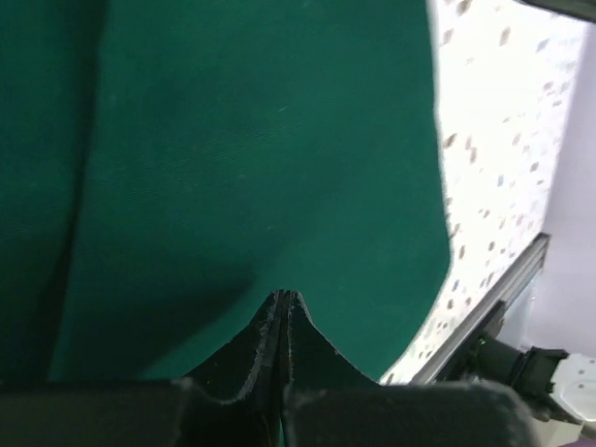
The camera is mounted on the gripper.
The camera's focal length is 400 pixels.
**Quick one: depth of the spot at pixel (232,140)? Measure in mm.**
The spot at pixel (232,140) sits about 150 mm away.

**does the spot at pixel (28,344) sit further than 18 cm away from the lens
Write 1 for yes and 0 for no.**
0

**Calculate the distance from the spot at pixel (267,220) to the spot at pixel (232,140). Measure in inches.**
Around 1.5 in.

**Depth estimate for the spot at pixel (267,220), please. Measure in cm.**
About 17.0 cm from the camera.

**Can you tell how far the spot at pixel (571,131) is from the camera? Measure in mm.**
I'd say 627 mm.

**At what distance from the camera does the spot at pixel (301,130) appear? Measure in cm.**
Its depth is about 17.4 cm.

